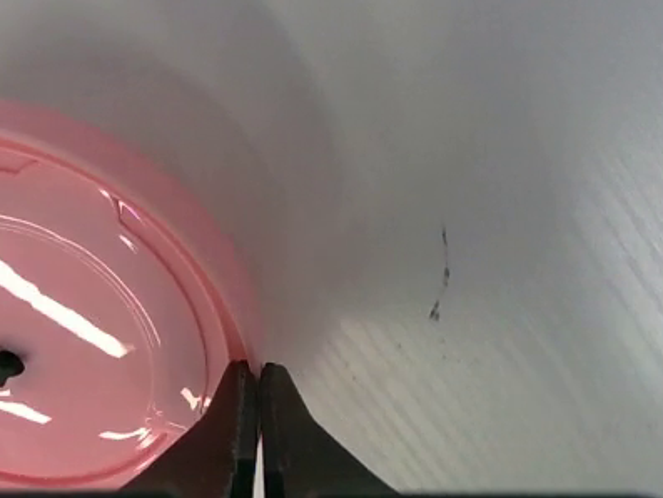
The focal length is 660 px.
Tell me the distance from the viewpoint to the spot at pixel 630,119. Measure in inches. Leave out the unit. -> 5.4
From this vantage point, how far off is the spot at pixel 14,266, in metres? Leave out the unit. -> 0.137
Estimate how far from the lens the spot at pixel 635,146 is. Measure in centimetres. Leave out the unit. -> 13.9
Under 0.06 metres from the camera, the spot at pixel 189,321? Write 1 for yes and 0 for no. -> 0
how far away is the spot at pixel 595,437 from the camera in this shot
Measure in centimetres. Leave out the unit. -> 15.8
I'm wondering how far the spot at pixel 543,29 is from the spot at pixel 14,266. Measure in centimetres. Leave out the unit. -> 12.1
